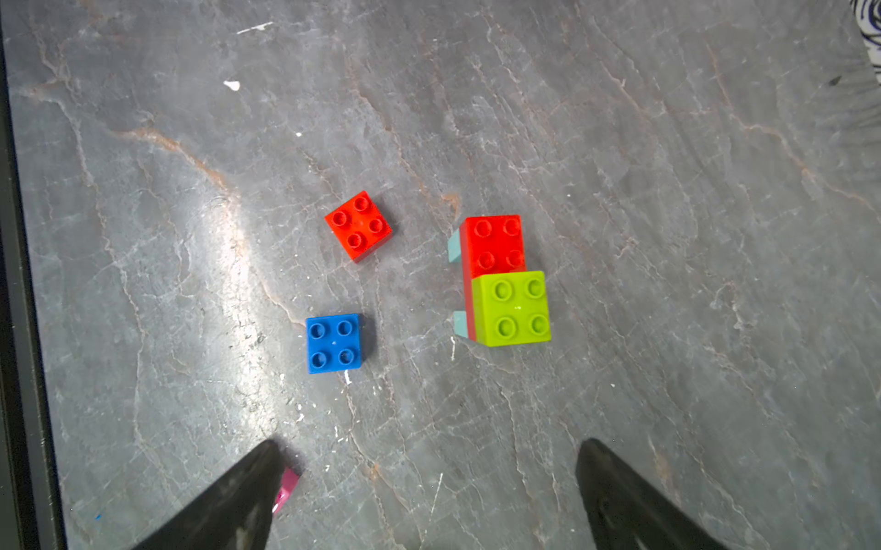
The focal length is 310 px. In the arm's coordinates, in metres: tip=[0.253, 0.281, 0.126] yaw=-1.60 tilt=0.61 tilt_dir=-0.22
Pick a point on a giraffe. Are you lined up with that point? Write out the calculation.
Giraffe: at (493, 244)
Spot straight below the gripper: (410, 376)
Gap right in the picture: about 0.040 m
Gap up in the picture: about 0.075 m
Picture right, in the arm's axes = (cos(yaw), sin(yaw)) = (cos(-1.60), sin(-1.60)) = (-0.029, -1.000)
Picture up, in the arm's axes = (-sin(yaw), cos(yaw)) = (1.000, -0.029)
Move = gap right * picture right + gap up * picture up = 0.040 * (-0.029, -1.000) + 0.075 * (1.000, -0.029) = (0.074, -0.042) m
Target = tip + move = (0.253, 0.281) + (0.074, -0.042) = (0.327, 0.239) m
Distance to move = sqrt(0.074^2 + (-0.042)^2) = 0.085 m
Lined up (within 0.02 m)? 0.085 >= 0.02, so no
